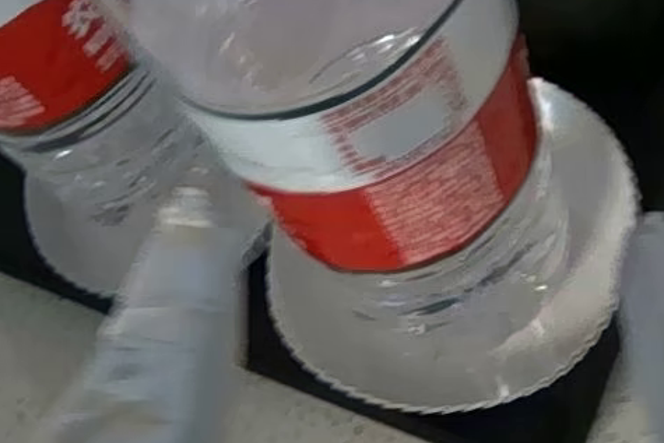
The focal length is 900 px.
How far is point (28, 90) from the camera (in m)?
0.220
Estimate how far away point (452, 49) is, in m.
0.145
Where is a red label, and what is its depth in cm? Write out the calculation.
Position in the image: (392, 224)
Edge pixels: (299, 246), (534, 117)
Size in the image = sqrt((534 - 299)^2 + (246 - 117)^2) = 268 px
Real size: about 5.4 cm
Depth = focal length * real size / size in the image = 900 * 5.4 / 268 = 18.1 cm
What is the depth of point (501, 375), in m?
0.234
